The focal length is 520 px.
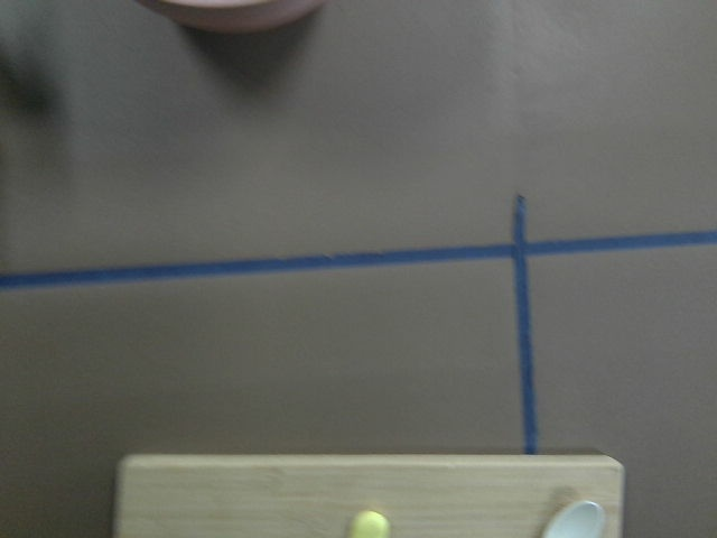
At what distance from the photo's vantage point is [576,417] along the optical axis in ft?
1.09

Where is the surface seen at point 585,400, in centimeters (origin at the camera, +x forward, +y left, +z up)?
(33.4, -14.5, -8.3)

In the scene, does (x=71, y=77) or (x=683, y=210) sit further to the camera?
(x=683, y=210)

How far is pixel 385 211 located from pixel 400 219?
0.01m

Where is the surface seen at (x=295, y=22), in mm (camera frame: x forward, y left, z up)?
(326, 40, 156)

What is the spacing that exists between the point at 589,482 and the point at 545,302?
0.368ft

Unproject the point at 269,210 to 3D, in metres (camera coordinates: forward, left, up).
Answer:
(0.325, 0.056, 0.039)

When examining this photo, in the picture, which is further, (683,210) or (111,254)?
(683,210)

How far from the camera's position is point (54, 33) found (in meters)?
0.32

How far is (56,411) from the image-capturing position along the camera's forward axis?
315 mm

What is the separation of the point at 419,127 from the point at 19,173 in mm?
247

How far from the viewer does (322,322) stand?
0.33m

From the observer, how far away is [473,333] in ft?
1.09

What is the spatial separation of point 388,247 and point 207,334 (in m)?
0.12

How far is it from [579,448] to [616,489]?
0.03 m

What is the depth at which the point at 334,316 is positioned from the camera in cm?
32.7

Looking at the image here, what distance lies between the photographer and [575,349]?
0.34 m

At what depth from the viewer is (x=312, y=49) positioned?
1.073ft

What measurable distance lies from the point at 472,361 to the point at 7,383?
0.29 m

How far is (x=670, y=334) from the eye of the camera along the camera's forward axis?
338mm
